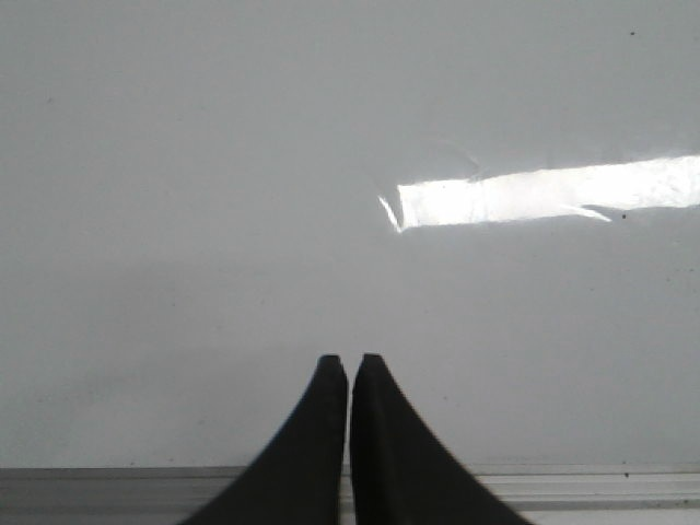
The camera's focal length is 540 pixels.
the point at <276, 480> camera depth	6.9 cm
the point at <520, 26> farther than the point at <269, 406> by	3.6 cm
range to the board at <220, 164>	17.6 cm
